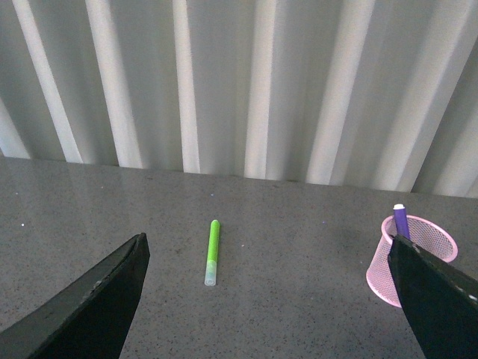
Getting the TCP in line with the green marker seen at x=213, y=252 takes 49 mm left and 258 mm down.
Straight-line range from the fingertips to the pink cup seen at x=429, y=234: 405 mm.
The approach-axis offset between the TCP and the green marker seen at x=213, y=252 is 275 mm.
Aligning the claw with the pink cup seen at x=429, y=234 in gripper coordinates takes 257 mm right and 197 mm down.
